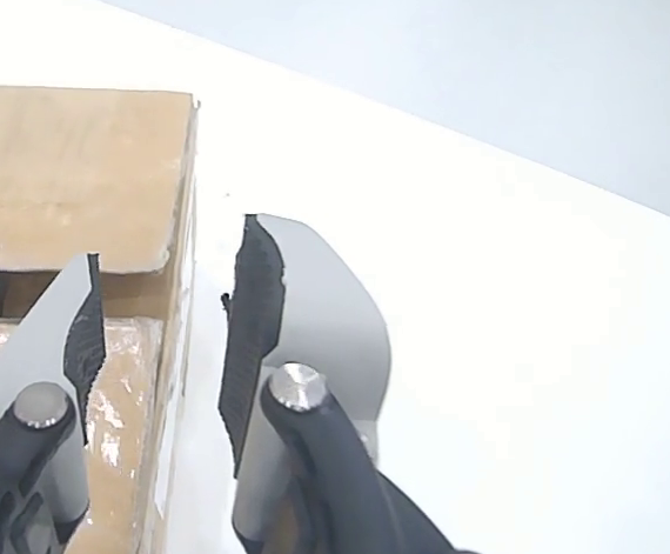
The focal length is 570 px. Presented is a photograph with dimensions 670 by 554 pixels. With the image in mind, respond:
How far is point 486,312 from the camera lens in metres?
0.432

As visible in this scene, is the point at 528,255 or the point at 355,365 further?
the point at 528,255

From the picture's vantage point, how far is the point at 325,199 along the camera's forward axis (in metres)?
0.452

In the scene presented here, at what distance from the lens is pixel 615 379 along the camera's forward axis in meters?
0.427

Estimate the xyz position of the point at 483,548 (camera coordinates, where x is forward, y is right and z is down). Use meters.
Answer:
(0.358, 0.084, 0.159)

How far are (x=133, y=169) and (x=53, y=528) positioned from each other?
0.594ft

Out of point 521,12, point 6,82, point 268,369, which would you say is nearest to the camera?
point 268,369

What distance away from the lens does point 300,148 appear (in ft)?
1.545

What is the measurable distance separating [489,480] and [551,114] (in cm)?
127.1

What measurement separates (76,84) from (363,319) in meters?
0.471

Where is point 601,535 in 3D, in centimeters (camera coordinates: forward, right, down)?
(37.7, 15.4, 15.3)

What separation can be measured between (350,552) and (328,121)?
45.1 cm

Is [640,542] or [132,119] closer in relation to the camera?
[132,119]

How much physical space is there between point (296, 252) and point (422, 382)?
1.004 ft

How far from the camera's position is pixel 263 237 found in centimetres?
11.4

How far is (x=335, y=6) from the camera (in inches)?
59.94

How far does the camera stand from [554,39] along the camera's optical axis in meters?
1.604

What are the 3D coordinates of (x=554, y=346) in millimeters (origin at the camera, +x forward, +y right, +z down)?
(430, 143, 48)

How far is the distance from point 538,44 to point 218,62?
1.309 meters

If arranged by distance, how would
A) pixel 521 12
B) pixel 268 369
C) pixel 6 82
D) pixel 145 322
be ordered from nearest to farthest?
pixel 268 369 < pixel 145 322 < pixel 6 82 < pixel 521 12

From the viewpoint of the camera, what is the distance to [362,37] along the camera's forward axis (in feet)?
4.869

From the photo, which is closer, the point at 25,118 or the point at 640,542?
the point at 25,118

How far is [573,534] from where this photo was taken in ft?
1.225
